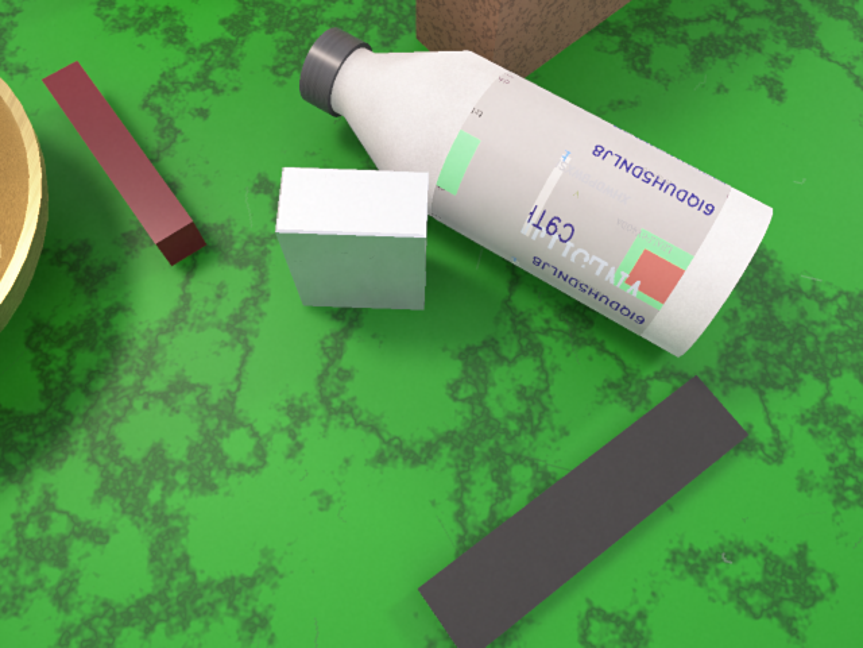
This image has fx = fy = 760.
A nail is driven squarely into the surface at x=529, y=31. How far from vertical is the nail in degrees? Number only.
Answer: 90
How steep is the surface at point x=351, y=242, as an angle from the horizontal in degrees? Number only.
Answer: 90
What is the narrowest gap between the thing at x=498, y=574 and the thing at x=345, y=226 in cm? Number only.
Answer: 8.0
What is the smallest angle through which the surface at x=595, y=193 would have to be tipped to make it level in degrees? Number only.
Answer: 20
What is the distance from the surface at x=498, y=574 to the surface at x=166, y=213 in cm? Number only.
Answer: 17.4
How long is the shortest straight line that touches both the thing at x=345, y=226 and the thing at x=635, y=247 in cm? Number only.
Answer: 0.5
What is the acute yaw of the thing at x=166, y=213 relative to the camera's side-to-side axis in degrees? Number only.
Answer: 53
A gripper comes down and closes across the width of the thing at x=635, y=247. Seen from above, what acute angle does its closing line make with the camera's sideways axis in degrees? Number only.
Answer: 60
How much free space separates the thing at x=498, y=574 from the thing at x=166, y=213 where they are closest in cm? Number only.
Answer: 15.2
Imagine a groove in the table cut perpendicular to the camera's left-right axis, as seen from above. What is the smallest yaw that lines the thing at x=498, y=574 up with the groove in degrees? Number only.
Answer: 51
